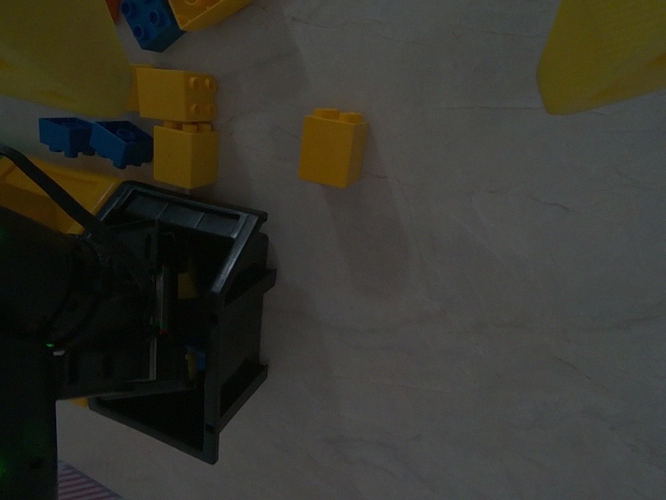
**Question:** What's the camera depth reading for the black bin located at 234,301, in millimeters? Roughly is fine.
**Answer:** Approximately 258mm.

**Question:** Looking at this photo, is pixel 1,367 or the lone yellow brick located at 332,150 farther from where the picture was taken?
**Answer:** The lone yellow brick located at 332,150 is further away.

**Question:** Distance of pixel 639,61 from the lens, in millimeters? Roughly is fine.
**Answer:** 66mm.

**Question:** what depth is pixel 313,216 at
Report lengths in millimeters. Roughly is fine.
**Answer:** Roughly 293mm.

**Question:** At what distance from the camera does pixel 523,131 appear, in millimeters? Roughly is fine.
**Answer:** I'd say 232mm.

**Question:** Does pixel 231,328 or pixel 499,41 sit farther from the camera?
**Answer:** Pixel 231,328 is deeper.

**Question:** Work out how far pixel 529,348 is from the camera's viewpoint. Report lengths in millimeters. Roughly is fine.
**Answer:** I'd estimate 270mm.

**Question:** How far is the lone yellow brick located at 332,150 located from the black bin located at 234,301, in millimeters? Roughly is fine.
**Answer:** Just about 112mm.

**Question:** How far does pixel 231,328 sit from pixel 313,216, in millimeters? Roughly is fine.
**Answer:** About 97mm apart.

